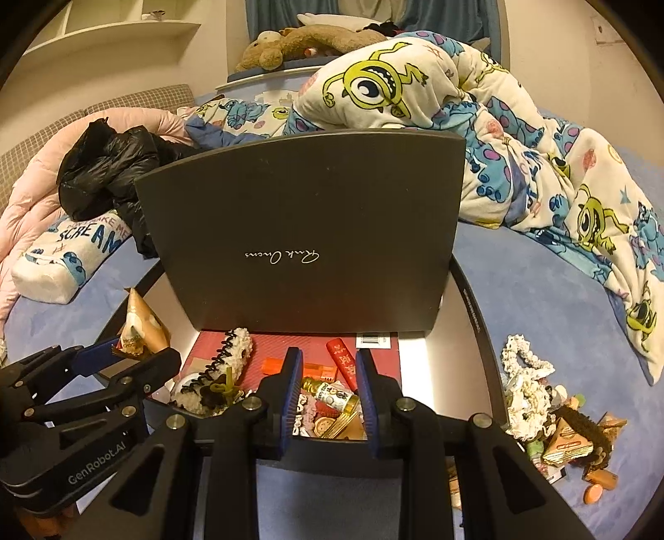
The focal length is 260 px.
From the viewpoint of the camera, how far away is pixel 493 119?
45.0 centimetres

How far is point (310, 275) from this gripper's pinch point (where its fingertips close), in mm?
120

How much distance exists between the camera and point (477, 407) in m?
0.136

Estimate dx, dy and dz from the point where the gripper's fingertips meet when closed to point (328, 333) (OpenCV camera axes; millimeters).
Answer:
(1, 20, 171)

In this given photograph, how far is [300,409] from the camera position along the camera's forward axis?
207 millimetres

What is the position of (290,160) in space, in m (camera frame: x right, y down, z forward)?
(-0.028, -0.095, 0.173)

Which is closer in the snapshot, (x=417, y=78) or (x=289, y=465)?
(x=289, y=465)

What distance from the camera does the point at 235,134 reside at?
1.060 m

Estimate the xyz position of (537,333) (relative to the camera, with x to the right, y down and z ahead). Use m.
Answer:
(0.302, 0.068, 0.269)

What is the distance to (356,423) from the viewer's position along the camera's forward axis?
0.190m

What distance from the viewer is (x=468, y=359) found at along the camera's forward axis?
0.168m

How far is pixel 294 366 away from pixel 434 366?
20.7 cm

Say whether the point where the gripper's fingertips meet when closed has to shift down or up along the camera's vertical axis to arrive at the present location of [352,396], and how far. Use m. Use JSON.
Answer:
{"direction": "down", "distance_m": 0.062}

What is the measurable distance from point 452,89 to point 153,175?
63.2 cm

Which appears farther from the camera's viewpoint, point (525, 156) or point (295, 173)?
point (525, 156)

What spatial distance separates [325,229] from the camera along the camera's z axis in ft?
0.680

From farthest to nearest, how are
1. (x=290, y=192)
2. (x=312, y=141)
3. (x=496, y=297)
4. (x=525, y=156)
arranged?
1. (x=525, y=156)
2. (x=496, y=297)
3. (x=290, y=192)
4. (x=312, y=141)

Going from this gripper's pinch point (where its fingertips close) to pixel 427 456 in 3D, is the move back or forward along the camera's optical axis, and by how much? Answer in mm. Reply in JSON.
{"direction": "back", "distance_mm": 79}

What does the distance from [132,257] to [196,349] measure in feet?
1.286

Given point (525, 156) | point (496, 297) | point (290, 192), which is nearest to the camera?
point (290, 192)

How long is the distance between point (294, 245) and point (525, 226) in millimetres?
588

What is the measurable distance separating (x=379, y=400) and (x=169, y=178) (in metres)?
0.237

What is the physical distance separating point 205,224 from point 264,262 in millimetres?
68

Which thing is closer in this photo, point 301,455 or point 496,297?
point 301,455

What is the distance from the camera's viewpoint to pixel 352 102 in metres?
0.423

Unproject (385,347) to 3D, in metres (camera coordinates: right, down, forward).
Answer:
(0.067, 0.070, 0.282)

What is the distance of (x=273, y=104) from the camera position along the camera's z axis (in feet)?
3.507
